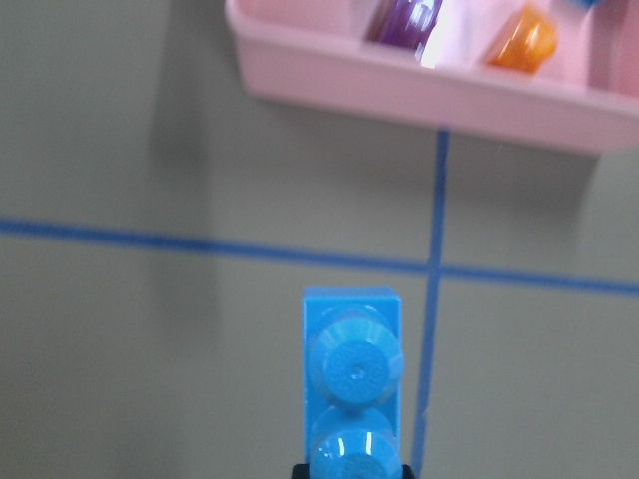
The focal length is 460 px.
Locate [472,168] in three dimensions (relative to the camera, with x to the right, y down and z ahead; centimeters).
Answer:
(12.1, -5.9, 36.7)

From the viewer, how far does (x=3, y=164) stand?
306mm

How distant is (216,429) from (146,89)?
0.242m

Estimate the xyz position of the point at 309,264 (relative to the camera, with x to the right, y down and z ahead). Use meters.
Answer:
(-0.008, 0.017, 0.340)

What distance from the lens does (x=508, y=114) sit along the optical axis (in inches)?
12.22

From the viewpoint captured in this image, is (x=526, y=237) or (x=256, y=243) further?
(x=526, y=237)

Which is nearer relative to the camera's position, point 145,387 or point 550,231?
point 145,387

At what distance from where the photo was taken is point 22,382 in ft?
0.988

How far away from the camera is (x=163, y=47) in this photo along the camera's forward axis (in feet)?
1.071

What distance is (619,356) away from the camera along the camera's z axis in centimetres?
38.3

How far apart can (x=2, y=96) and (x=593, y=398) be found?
494 millimetres

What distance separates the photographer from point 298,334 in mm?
336

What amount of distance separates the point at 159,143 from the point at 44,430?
0.205 m

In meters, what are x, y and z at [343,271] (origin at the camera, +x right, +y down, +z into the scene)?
(0.018, 0.022, 0.344)

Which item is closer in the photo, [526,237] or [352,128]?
[352,128]

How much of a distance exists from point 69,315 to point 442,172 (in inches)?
11.33

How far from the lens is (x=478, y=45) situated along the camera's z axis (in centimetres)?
37.3

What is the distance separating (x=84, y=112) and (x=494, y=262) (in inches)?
12.62

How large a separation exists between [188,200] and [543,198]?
27.9 cm

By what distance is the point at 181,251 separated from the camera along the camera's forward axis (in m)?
0.323

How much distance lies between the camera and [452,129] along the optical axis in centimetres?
36.2
